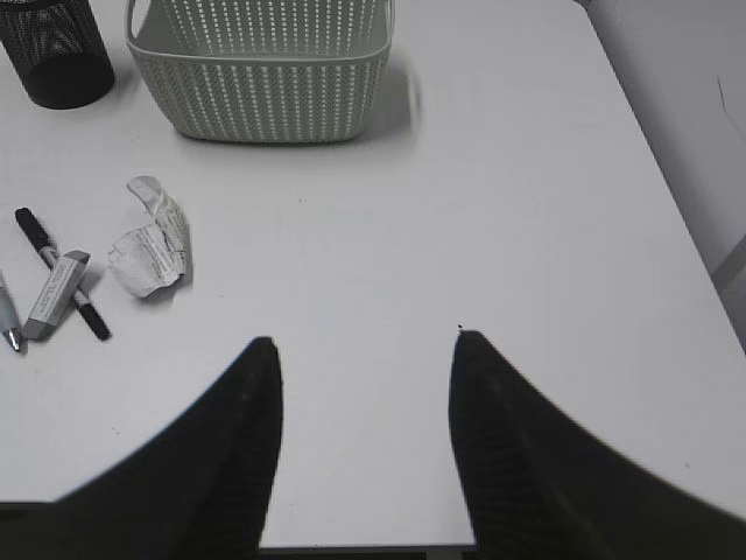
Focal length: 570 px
Prompt: Is the basket at (237, 70) to the right of the silver pen at (8, 317) or to the left of it, in the image?
Response: right

Prompt: In the camera frame, which vertical direction should the end effector take to reach the basket at (237, 70): down or up?
Response: up

Prompt: With respect to the picture, does the basket at (237, 70) head down or up to reach the silver pen at (8, 317)?
Response: down

Prompt: gripper goes 0.2 meters forward, fingertips past the basket at (237, 70)? Return a boolean.
Response: False

